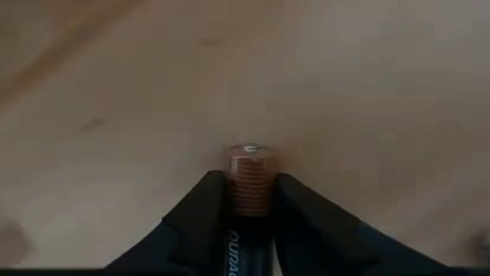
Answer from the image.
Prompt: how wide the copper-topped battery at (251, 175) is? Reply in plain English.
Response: Best guess: 1.2 centimetres.

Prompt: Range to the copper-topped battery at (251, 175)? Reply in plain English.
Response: 9.9 centimetres, roughly.

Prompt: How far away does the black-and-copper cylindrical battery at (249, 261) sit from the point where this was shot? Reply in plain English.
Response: The camera is 9.7 centimetres from the black-and-copper cylindrical battery at (249, 261).

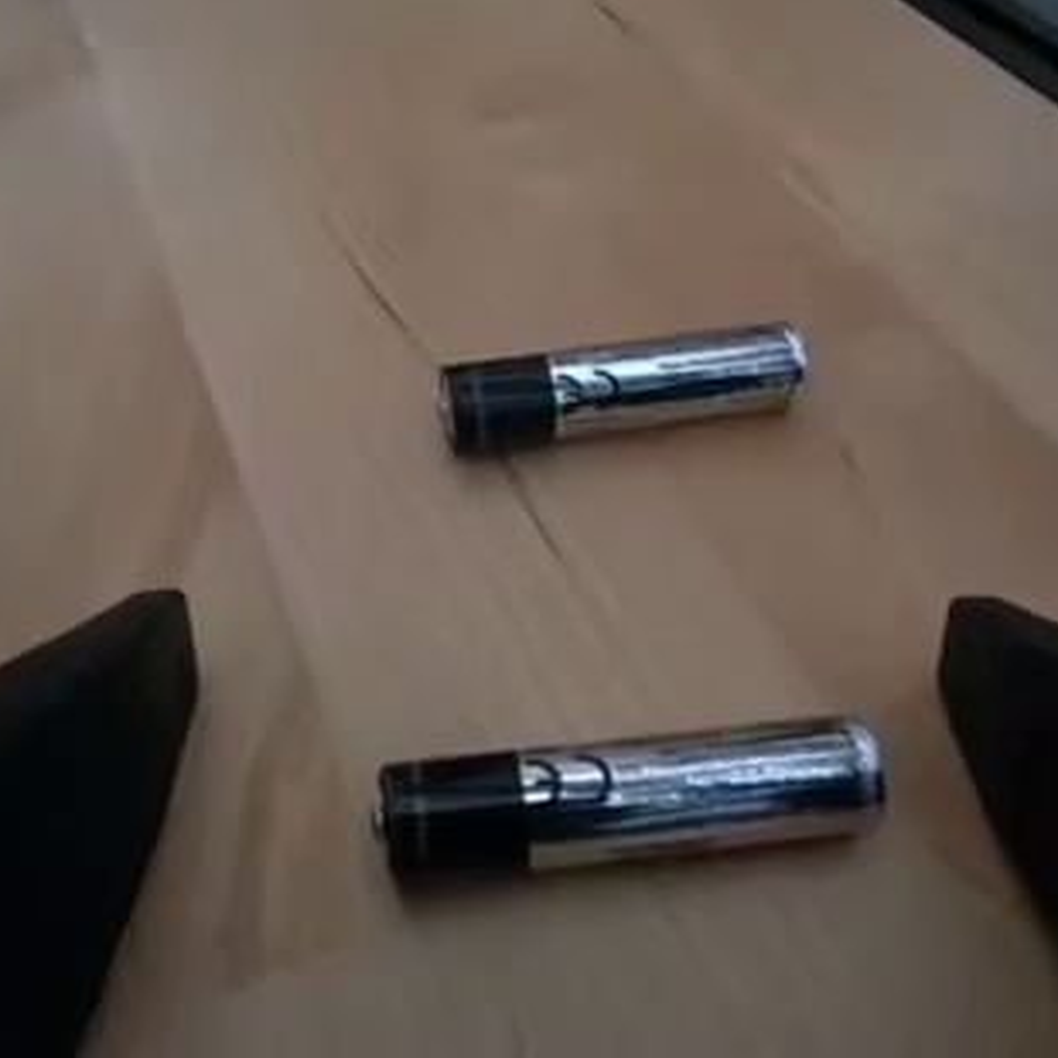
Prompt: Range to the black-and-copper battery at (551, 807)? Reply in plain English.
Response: 9.2 centimetres, roughly.

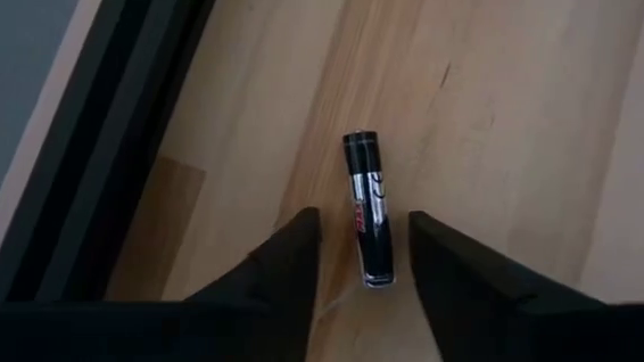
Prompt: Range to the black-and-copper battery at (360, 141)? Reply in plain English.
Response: 9.8 centimetres, roughly.

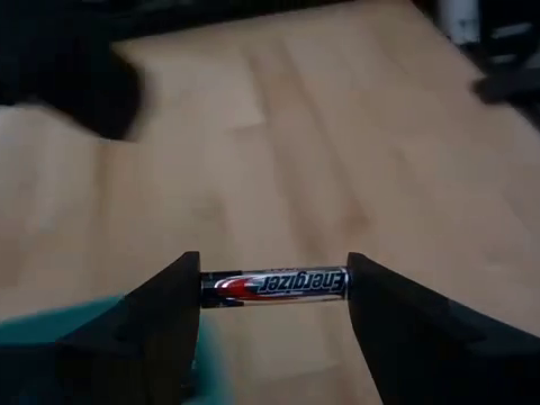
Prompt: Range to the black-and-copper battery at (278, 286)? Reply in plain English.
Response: 8.6 centimetres, roughly.

